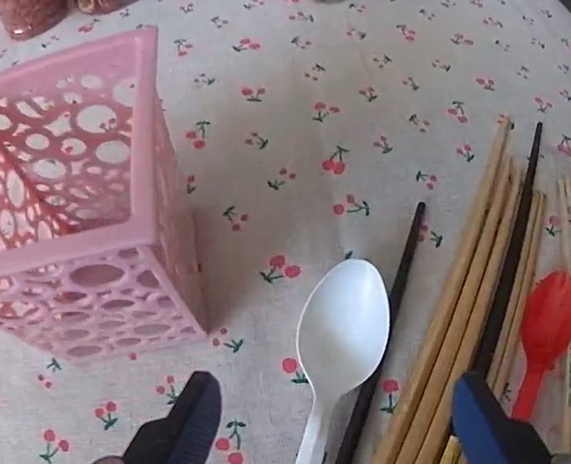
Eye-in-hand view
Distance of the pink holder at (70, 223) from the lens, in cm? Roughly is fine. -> Around 19 centimetres
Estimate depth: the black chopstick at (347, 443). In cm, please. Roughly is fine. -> Around 16 centimetres
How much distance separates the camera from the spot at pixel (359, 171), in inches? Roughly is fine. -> Around 9 inches
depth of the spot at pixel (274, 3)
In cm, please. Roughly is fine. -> Around 28 centimetres
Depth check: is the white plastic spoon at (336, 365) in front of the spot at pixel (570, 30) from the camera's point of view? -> Yes
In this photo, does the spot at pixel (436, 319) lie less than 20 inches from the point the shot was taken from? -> Yes
